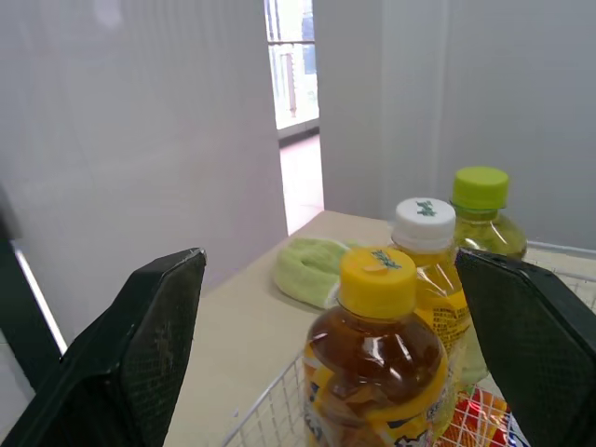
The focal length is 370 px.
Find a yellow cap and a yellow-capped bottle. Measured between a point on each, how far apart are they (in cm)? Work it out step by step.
Yellow cap: at (377, 275), depth ≈ 12.9 cm
Yellow-capped bottle: at (375, 360), depth ≈ 13.5 cm
Difference in the image plane ≈ 3.3 cm
Depth difference = 13.5 - 12.9 = 0.6 cm
Total distance = √(difference in the image plane² + depth difference²) = √(3.3² + 0.6²) = 3.4 cm
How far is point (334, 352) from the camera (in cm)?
14.0
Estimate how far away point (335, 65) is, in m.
0.92
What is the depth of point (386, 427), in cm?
13.5
